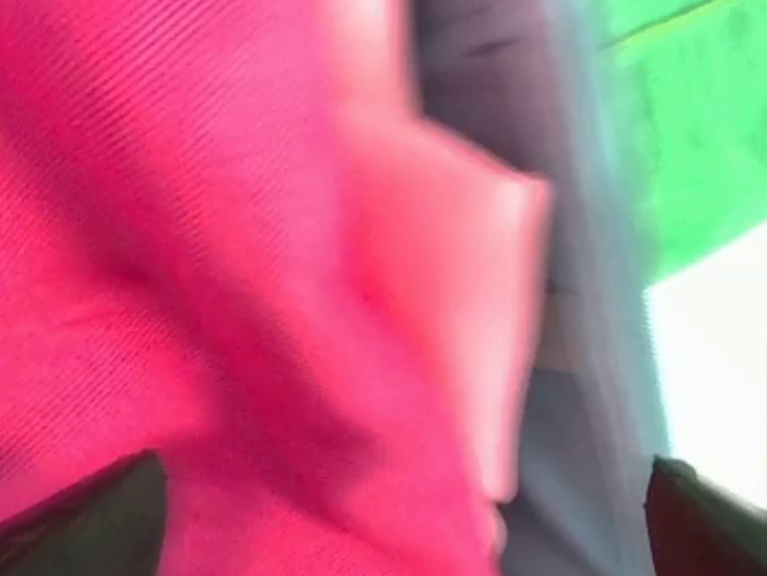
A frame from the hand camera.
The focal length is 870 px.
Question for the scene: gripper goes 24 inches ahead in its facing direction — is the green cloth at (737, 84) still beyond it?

no

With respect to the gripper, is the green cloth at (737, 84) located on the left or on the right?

right

